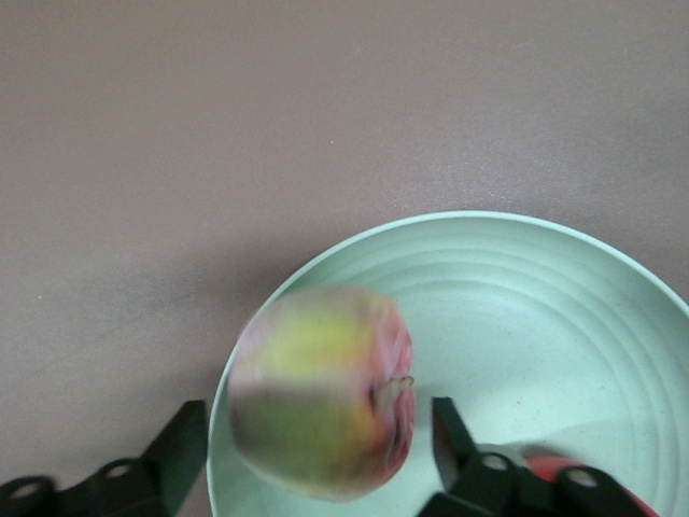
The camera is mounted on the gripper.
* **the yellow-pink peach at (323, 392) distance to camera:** 14cm.
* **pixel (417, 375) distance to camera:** 20cm.
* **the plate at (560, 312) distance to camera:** 19cm.
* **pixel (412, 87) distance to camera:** 20cm.
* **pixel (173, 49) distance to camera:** 21cm.
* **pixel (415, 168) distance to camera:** 20cm.
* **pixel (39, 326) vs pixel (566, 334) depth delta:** 3cm.
